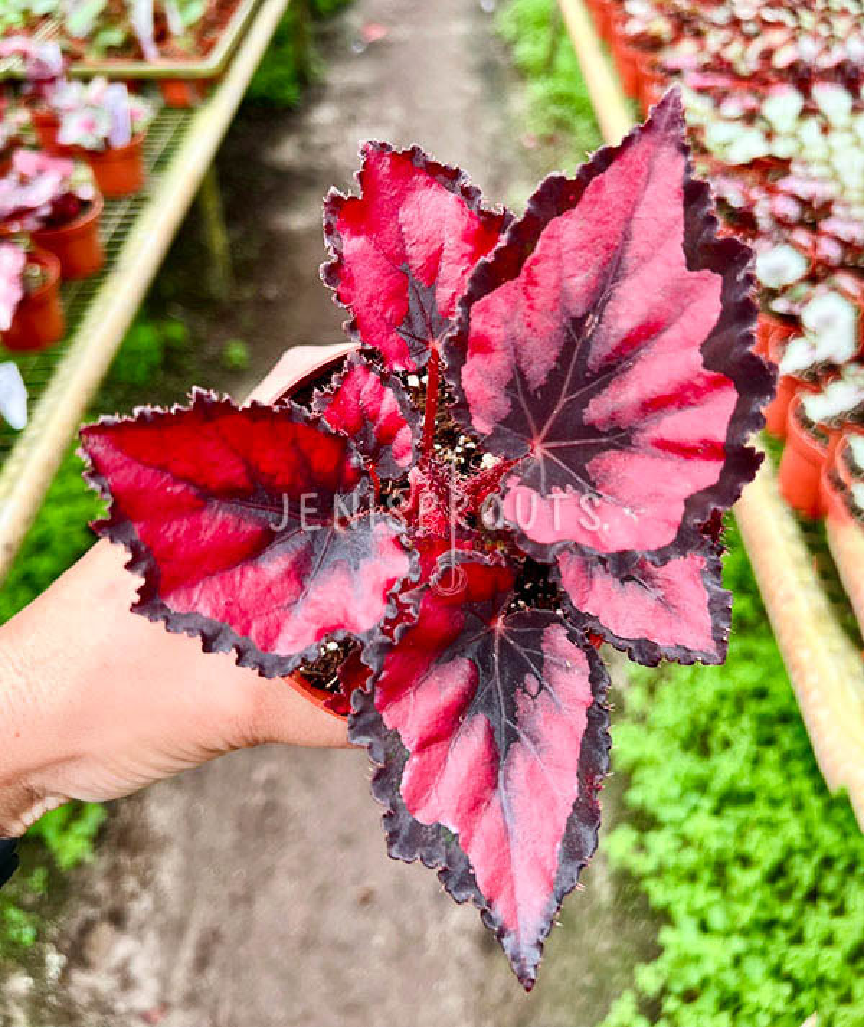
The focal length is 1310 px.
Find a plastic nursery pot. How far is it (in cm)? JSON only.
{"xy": [804, 461], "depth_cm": 101.9}
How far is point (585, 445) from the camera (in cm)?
57.7
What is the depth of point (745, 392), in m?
0.544
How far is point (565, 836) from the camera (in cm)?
57.6
